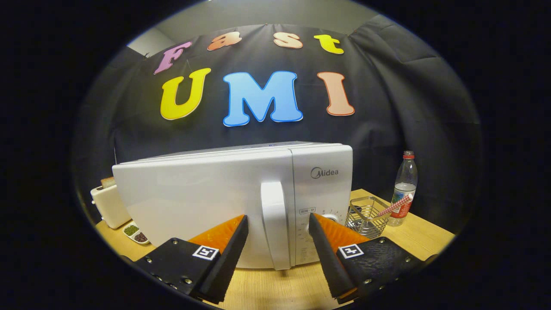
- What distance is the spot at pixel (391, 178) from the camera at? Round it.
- I'd estimate 0.58 m.
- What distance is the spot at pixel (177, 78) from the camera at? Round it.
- I'd estimate 0.48 m.
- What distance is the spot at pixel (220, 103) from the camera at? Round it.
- I'd estimate 0.54 m.
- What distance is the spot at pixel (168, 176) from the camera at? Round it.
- I'd estimate 0.12 m.
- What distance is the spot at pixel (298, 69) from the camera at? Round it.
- I'd estimate 0.56 m.
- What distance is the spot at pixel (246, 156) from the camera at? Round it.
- I'd estimate 0.13 m.
